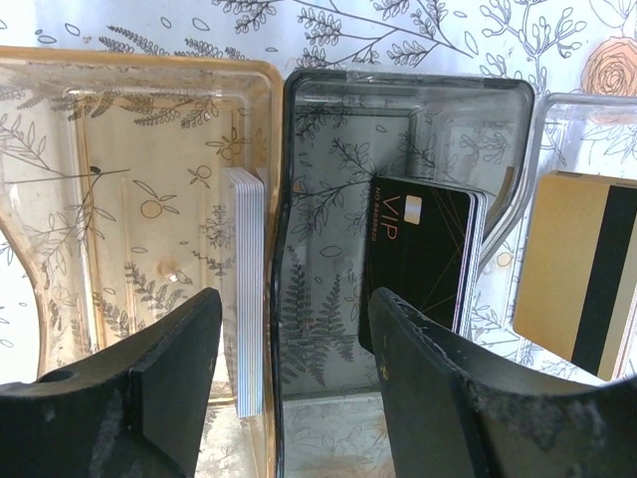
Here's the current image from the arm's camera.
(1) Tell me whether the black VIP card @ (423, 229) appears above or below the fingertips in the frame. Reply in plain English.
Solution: The black VIP card @ (423, 229) appears above the fingertips in the frame.
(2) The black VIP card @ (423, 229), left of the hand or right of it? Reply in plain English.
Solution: Confirmed: right.
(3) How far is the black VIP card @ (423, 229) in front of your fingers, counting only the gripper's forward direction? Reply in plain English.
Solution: Around 0.034 m to go.
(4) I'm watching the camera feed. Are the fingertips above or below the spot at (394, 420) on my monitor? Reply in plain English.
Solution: In the image, the fingertips are above the spot at (394, 420).
